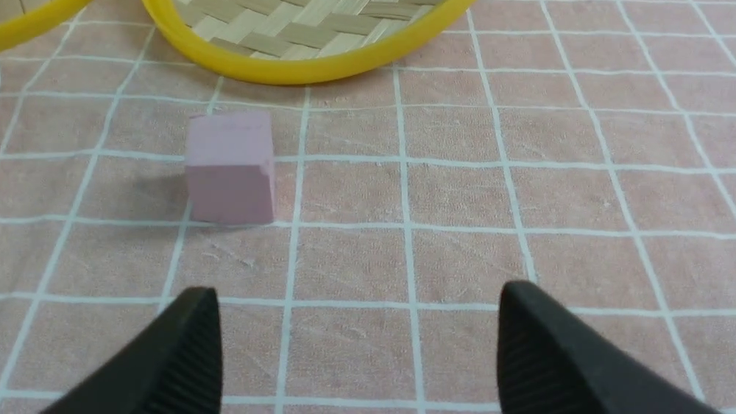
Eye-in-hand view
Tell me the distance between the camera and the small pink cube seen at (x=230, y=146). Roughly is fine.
Roughly 27 cm
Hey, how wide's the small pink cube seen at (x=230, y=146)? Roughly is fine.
Roughly 3 cm
